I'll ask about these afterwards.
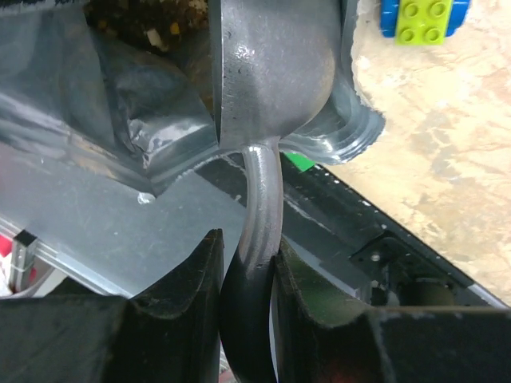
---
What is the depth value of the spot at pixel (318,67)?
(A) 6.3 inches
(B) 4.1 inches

B

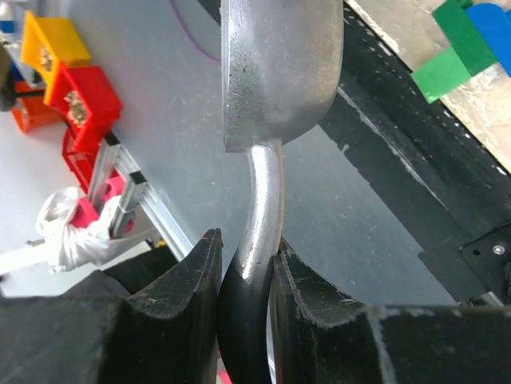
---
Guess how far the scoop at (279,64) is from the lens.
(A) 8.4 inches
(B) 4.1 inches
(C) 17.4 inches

B

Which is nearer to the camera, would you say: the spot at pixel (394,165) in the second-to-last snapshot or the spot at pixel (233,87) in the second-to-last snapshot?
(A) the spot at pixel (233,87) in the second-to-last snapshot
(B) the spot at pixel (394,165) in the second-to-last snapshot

A

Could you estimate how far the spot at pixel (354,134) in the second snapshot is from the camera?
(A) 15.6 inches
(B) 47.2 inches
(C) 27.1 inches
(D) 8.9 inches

A

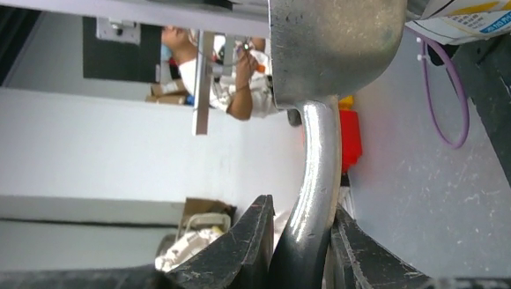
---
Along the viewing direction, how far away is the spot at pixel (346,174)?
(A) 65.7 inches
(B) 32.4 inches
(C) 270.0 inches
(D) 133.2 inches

B

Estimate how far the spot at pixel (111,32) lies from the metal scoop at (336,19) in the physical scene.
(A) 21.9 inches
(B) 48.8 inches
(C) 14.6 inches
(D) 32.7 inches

B

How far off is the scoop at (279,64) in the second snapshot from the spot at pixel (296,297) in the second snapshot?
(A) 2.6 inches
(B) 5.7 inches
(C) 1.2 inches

A

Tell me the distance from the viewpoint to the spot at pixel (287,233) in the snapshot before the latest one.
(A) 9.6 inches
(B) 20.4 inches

B

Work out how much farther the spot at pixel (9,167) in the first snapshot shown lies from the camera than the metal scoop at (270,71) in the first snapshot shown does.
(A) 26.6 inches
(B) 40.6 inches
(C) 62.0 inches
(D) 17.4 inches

D

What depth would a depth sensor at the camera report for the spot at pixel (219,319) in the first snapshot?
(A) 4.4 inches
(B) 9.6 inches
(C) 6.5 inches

A

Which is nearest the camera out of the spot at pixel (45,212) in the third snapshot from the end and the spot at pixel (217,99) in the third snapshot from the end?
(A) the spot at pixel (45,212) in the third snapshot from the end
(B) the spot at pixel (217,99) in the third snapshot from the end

B

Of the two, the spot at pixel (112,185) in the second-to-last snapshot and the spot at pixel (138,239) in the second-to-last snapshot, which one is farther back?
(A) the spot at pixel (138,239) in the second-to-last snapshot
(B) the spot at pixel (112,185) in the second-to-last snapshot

A

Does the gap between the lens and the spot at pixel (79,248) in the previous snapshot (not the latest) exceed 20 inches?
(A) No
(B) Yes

B

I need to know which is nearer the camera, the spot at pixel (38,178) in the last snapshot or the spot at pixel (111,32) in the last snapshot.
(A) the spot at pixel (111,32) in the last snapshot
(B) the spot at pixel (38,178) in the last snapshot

A

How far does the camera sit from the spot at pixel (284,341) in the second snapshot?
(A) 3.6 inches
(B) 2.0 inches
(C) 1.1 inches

A

